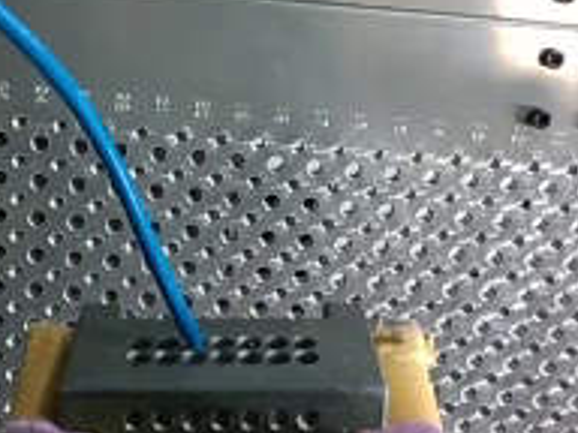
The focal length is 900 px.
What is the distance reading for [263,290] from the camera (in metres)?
0.480

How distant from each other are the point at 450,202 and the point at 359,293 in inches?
2.62

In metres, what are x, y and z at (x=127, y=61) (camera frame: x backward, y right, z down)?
(-0.437, -0.078, -0.076)

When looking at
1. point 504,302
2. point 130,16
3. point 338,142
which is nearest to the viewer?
point 130,16

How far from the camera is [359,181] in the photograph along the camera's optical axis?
0.466 m

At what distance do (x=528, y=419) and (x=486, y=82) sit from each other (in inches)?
7.56

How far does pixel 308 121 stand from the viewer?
1.490 ft

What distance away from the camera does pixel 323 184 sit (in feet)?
1.524

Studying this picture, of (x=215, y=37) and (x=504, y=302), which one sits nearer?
(x=215, y=37)

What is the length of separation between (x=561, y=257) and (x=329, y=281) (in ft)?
0.398

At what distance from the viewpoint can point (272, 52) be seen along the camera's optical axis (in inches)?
17.40

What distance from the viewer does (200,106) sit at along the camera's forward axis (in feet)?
1.466

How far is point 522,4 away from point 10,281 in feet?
0.954

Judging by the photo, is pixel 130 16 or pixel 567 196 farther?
pixel 567 196

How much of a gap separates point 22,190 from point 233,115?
0.373 feet

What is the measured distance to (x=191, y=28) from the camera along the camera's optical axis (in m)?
0.435

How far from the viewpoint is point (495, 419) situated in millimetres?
515

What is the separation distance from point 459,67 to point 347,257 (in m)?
0.110

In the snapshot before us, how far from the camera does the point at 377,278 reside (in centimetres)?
48.5

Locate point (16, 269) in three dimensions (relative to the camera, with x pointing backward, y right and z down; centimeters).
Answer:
(-46.6, -14.3, 2.8)

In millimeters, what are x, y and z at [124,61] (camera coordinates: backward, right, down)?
(-437, -80, -76)

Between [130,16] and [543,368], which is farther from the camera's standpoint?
[543,368]

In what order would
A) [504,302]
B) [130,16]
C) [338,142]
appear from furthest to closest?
[504,302] → [338,142] → [130,16]
